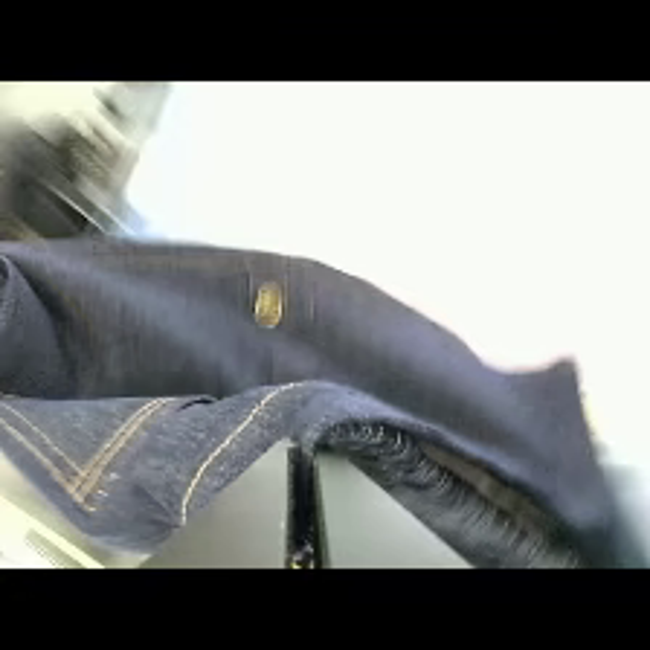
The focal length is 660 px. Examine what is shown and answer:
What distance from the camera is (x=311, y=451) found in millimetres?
155

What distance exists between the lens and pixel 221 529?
114 millimetres

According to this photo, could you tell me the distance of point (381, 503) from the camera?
12.6 centimetres

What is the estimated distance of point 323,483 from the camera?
137 mm

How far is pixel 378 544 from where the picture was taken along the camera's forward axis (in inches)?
4.32

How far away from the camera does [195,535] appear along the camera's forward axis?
112mm

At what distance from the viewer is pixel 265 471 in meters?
0.142

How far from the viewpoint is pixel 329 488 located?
5.28 inches

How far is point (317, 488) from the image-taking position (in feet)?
0.452

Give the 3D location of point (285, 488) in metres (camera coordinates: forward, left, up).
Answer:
(0.135, -0.001, -0.026)

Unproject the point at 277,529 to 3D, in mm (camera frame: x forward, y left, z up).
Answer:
(116, 1, -29)

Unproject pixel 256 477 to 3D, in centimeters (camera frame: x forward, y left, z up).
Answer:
(13.8, 0.5, -2.4)
